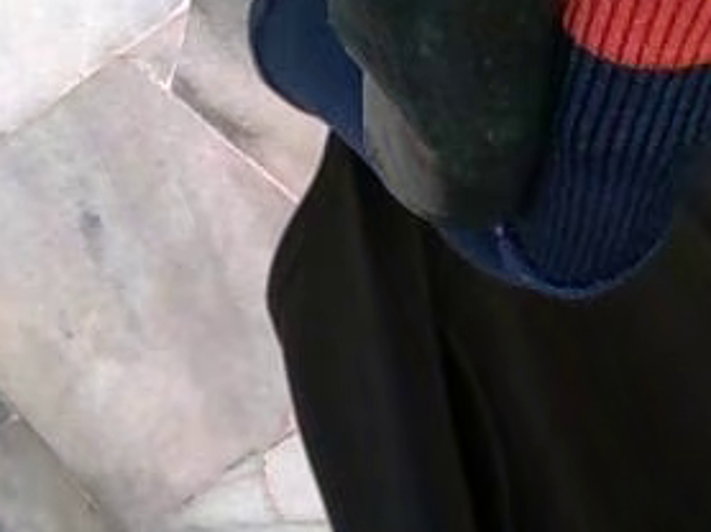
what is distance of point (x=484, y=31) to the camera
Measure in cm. Close to 6.3 centimeters.
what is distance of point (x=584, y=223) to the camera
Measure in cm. Close to 7.9 centimeters.
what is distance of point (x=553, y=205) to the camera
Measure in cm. Close to 8.0 centimeters.
